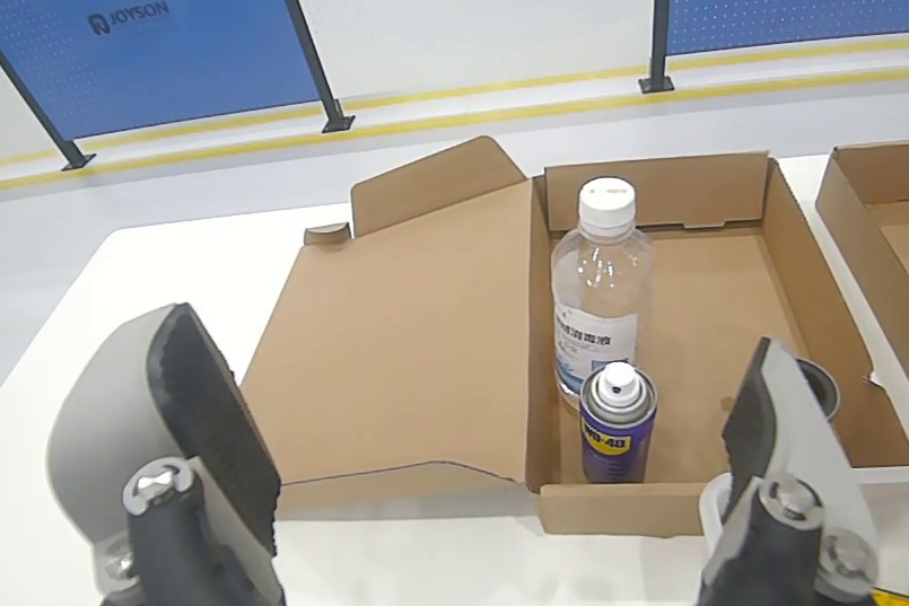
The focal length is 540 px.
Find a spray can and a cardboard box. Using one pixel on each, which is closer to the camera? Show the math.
Spray can: pixel (619, 397), depth: about 29.6 cm
Cardboard box: pixel (403, 372), depth: about 41.3 cm
Compare the depths: 29.6 < 41.3
Answer: spray can
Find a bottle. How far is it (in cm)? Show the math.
Location: (604, 261)
Edges: (552, 291), (649, 291)
Size in pixels = 649 - 552 = 97 px
Real size: about 5.7 cm
Depth = focal length * real size / size in pixels = 540 * 5.7 / 97 = 31.7 cm
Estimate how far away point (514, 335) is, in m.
0.389
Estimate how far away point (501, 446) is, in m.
0.334
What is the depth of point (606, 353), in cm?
34.0
